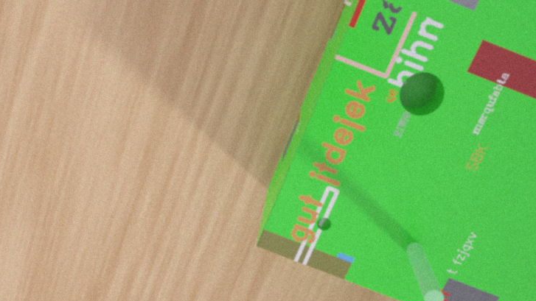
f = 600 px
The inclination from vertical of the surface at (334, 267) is 90 deg.
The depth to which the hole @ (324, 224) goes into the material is 3 millimeters.
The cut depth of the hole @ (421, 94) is 15 millimeters.
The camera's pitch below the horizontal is 74 deg.
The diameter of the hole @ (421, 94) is 16 millimeters.
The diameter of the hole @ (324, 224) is 6 millimeters.
